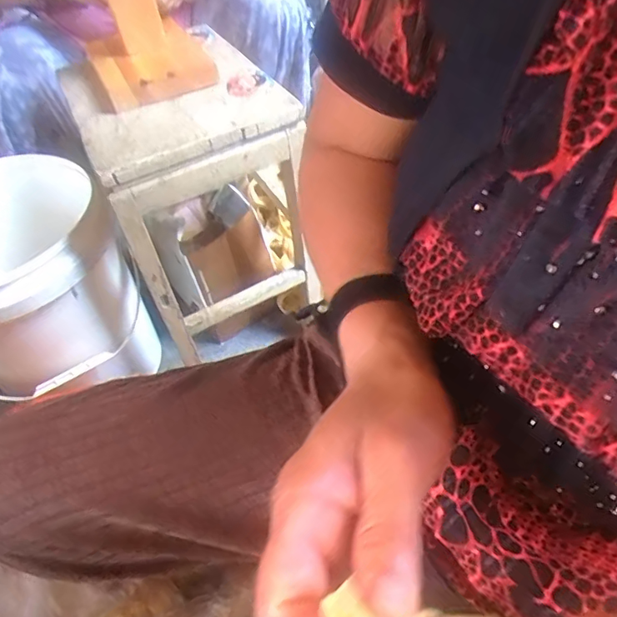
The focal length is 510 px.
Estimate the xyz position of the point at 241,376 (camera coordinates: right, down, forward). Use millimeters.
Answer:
(-51, 52, 391)

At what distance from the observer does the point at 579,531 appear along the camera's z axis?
0.763 feet

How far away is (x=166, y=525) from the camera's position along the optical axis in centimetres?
35.7

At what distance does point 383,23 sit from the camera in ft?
0.82

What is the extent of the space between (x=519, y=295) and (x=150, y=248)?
53.1 centimetres

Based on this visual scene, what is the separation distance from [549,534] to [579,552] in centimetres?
1.4

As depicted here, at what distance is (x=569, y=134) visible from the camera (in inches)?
6.40

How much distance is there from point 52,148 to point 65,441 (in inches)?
25.55

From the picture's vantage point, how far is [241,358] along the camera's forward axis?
0.41 m

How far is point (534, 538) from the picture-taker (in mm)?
241

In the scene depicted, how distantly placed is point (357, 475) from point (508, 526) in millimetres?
107

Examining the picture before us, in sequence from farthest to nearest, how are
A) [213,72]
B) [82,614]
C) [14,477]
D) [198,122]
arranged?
[213,72] > [198,122] > [82,614] > [14,477]

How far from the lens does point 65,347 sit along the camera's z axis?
2.410 feet

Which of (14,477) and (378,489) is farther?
(14,477)

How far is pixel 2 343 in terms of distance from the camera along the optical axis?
0.66m

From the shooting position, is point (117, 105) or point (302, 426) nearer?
point (302, 426)

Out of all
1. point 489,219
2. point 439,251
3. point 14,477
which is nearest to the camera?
point 489,219

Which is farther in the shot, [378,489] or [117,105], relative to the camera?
[117,105]

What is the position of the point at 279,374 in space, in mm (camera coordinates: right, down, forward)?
(-22, 51, 391)

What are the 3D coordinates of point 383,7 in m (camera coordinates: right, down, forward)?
(0.036, -0.144, 0.246)

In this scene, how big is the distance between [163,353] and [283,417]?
0.64 metres

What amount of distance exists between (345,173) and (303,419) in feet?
0.57

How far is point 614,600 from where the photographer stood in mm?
238
